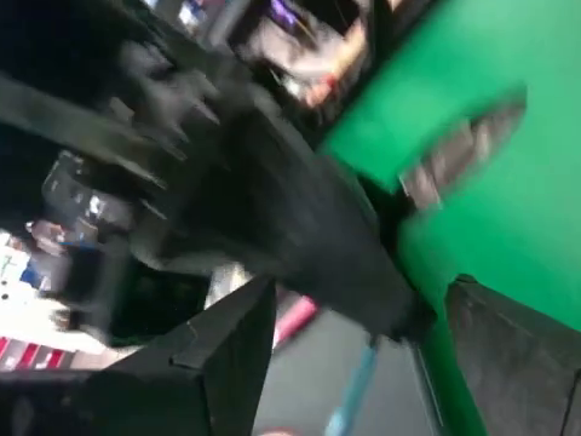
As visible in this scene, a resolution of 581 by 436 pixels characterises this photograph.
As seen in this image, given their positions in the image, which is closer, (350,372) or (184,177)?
(184,177)

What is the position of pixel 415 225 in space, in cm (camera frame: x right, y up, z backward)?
(9.8, -0.6, -29.8)

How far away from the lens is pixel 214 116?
118 millimetres

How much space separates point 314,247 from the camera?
0.113m

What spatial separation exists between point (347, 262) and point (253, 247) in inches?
1.21

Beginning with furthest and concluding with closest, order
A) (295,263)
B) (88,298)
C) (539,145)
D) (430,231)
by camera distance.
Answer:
(430,231)
(539,145)
(88,298)
(295,263)

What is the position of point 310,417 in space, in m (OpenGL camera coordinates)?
(0.016, -0.157, -0.306)

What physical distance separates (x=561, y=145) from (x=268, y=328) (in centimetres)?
21.8

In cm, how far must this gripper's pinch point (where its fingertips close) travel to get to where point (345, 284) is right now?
0.5

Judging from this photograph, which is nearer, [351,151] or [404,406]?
[404,406]

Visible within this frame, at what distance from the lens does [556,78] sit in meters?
0.241

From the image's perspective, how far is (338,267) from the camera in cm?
10.9

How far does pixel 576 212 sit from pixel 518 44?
0.519 feet

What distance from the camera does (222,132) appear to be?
4.57 inches

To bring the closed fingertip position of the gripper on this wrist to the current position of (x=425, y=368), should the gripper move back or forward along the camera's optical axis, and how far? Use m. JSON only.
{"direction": "forward", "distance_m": 0.119}

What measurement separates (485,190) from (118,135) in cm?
22.8

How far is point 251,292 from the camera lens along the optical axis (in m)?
0.092

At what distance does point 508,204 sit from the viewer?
23.4 cm

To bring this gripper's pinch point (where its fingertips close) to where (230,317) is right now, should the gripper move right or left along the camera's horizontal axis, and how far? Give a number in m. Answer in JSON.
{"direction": "left", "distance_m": 0.031}

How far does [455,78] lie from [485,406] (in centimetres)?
31.9

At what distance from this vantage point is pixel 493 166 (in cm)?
25.7

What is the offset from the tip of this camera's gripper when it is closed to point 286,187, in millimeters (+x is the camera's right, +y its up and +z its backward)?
(-21, 29, -10)

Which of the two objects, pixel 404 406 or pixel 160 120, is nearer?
pixel 160 120

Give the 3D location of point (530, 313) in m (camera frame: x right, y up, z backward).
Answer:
(0.049, -0.020, -0.076)

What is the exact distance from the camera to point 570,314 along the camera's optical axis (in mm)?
177

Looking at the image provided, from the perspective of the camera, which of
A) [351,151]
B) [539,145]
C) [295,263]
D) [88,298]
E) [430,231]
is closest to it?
[295,263]
